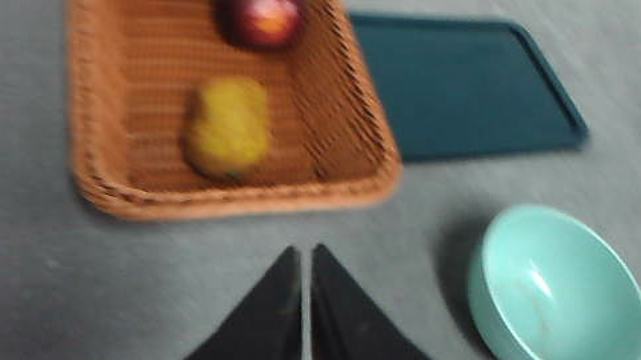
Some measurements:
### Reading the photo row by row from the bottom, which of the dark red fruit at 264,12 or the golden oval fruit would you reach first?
the golden oval fruit

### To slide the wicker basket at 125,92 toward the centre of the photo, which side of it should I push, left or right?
left

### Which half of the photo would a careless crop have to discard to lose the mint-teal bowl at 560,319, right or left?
right

